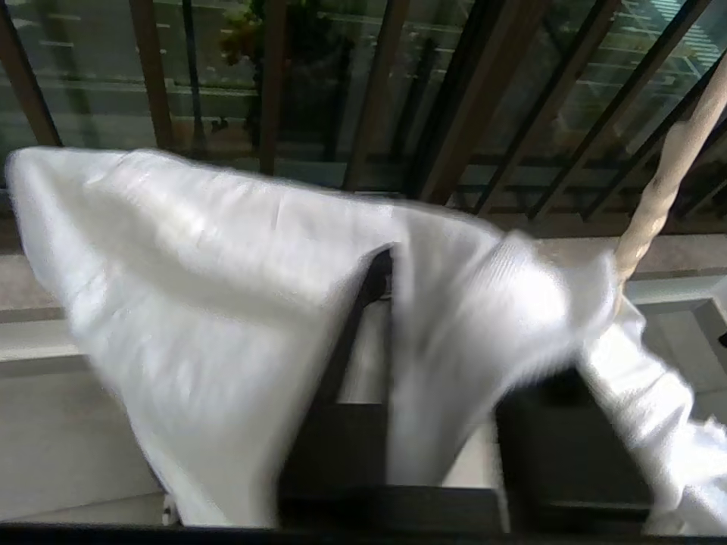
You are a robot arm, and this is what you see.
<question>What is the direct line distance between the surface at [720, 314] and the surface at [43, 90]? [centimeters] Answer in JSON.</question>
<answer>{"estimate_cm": 161.1}</answer>
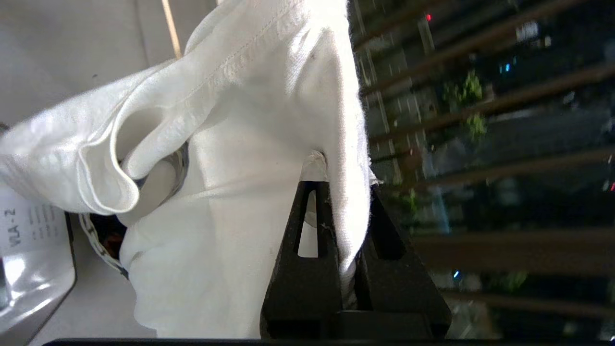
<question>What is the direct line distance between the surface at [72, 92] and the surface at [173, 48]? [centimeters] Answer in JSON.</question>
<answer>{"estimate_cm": 34.8}</answer>
